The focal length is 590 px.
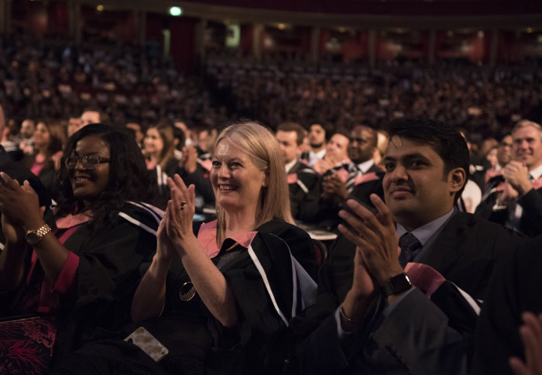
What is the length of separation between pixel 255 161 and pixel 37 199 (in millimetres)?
946

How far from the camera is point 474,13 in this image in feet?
106

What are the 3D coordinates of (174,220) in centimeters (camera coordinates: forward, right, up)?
(207, -34, -12)

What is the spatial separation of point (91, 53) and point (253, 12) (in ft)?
37.6

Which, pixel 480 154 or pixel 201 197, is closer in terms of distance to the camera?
pixel 201 197

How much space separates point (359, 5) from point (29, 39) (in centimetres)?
1843

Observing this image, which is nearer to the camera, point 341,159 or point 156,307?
point 156,307

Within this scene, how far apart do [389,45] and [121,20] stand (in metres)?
16.0

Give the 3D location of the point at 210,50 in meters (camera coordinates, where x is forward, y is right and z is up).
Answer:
(33.06, -3.35, 7.62)

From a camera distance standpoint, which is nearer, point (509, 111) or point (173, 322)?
point (173, 322)

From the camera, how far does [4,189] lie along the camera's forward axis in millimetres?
2410

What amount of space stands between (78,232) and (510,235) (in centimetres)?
190

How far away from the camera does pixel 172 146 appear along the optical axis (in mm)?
6863

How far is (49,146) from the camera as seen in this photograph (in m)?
6.41

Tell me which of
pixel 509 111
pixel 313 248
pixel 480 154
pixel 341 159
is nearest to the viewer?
pixel 313 248

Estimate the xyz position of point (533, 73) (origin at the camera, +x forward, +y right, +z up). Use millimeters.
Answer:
(27250, 12052, 5216)

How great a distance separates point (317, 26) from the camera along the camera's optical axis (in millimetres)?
34500

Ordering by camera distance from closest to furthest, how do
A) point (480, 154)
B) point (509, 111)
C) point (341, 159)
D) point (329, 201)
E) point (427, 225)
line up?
point (427, 225), point (329, 201), point (341, 159), point (480, 154), point (509, 111)

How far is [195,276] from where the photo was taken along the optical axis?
211cm

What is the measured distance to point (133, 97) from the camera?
2119cm

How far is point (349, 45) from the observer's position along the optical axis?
36.6 meters

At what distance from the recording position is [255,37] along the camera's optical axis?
34.7 metres

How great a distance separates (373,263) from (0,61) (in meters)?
19.7
